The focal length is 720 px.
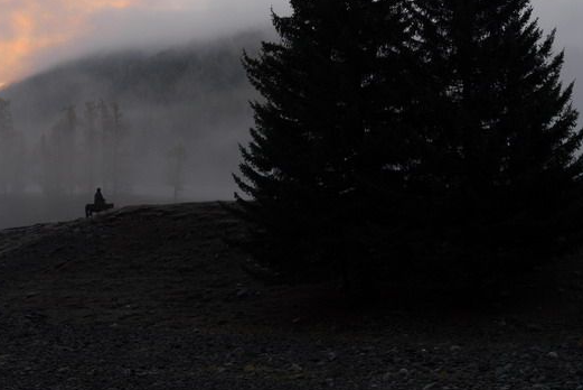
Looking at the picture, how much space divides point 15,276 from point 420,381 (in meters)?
24.3

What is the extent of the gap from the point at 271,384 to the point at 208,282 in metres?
13.5

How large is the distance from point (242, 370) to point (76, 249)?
20959mm

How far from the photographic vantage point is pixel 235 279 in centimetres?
3036

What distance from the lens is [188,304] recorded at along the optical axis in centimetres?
2807

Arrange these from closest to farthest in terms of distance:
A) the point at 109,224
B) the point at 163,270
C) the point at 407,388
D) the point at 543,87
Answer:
the point at 407,388, the point at 543,87, the point at 163,270, the point at 109,224

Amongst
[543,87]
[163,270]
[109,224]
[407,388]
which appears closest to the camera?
[407,388]

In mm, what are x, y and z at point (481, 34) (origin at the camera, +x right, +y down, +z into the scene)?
(6142, -5214, 23674)

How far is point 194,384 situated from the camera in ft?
56.8

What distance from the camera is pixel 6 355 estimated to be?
21.3 m

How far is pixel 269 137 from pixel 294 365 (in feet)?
26.2

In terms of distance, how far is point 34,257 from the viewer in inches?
1458

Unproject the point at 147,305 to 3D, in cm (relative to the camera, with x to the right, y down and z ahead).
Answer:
(-575, 439, 2817)

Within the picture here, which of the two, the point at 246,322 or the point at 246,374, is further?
the point at 246,322

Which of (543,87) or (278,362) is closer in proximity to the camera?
(278,362)

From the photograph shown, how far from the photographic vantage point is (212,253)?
111 ft

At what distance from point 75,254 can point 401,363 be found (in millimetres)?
22707

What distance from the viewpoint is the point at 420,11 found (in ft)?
82.1

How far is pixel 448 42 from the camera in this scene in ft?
78.4

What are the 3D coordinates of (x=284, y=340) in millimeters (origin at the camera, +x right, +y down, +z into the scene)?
(-222, 4442, 22030)

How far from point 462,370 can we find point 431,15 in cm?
1224

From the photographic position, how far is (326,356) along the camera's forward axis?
19.7 m

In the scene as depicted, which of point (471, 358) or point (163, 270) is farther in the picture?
point (163, 270)
